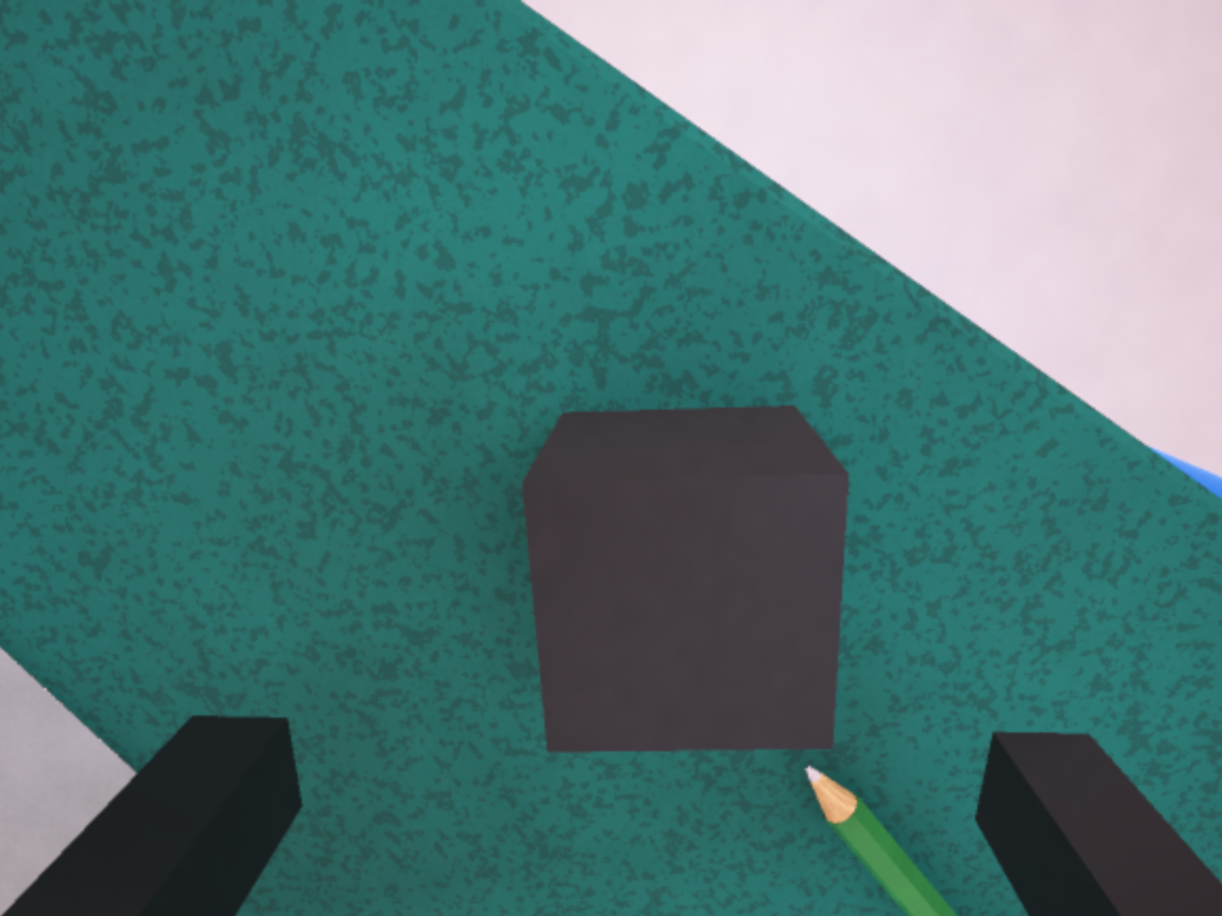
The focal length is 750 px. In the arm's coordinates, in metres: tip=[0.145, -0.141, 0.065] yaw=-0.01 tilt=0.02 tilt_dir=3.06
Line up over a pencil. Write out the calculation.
Pencil: at (917, 895)
Spot straight below the gripper: (640, 725)
Gap right in the picture ~ 0.049 m
Gap up in the picture ~ -0.053 m
Picture right, in the arm's axes = (cos(yaw), sin(yaw)) = (cos(-0.01), sin(-0.01)) = (1.000, -0.010)
Picture up, in the arm's axes = (-sin(yaw), cos(yaw)) = (0.010, 1.000)
Move = gap right * picture right + gap up * picture up = 0.049 * (1.000, -0.010) + (-0.053) * (0.010, 1.000) = (0.048, -0.053) m
Goal = tip + move = (0.145, -0.141) + (0.048, -0.053) = (0.193, -0.194) m
Length of the move = sqrt(0.048**2 + (-0.053)**2) = 0.072 m
Lined up before moving (within 0.02 m)? 0.072 >= 0.02, so no
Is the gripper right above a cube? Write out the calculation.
Cube: at (686, 579)
Spot straight below the gripper: (640, 725)
Gap right in the picture ~ 0.005 m
Gap up in the picture ~ 0.019 m
Picture right, in the arm's axes = (cos(yaw), sin(yaw)) = (cos(-0.01), sin(-0.01)) = (1.000, -0.010)
Picture up, in the arm's axes = (-sin(yaw), cos(yaw)) = (0.010, 1.000)
Move = gap right * picture right + gap up * picture up = 0.005 * (1.000, -0.010) + 0.019 * (0.010, 1.000) = (0.005, 0.019) m
Goal = tip + move = (0.145, -0.141) + (0.005, 0.019) = (0.150, -0.122) m
Length of the move = sqrt(0.005**2 + 0.019**2) = 0.01965 m
Lined up (within 0.02 m)? 0.01965 < 0.02, so yes
